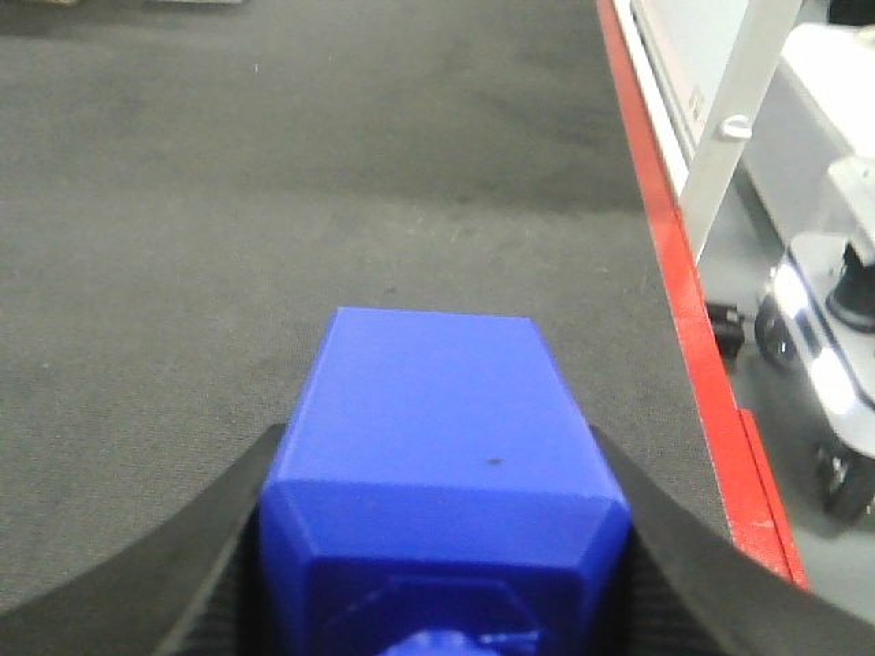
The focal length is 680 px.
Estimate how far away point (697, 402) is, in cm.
48.3
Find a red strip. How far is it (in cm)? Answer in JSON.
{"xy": [755, 509], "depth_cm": 42.3}
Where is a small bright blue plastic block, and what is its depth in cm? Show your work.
Position in the image: (445, 511)
Edge pixels: (267, 482), (615, 482)
Apparent size = 615 - 267 = 348 px
Physical size: about 4.6 cm
Depth = focal length * physical size / apparent size = 680 * 4.6 / 348 = 9.0 cm
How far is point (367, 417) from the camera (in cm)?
10.1
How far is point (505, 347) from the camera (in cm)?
13.5
